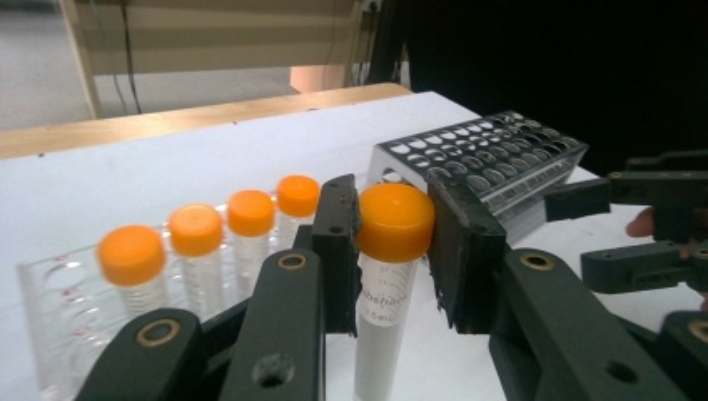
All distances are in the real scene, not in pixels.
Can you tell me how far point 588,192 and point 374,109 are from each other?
15.24 inches

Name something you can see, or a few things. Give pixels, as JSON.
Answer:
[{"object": "clear plastic tube", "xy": [379, 326]}]

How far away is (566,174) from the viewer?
1.364 feet

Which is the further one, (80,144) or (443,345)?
(80,144)

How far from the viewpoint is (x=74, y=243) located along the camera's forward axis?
0.900ft

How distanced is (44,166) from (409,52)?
1457mm

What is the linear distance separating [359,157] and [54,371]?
354 mm

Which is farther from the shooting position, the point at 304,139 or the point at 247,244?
the point at 304,139

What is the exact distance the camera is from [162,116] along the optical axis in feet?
1.61

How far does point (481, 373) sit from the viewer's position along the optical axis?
9.66 inches

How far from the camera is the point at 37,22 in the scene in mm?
2678

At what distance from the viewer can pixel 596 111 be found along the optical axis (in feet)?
3.32

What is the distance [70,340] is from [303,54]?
1746 mm

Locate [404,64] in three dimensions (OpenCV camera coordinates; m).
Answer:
(0.228, -0.608, 1.615)

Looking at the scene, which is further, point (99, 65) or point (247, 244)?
point (99, 65)

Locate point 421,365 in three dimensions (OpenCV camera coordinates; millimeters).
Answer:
(46, 111, 243)

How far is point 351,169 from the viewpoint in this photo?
42.4cm

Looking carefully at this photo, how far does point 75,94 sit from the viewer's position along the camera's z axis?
1.91 m
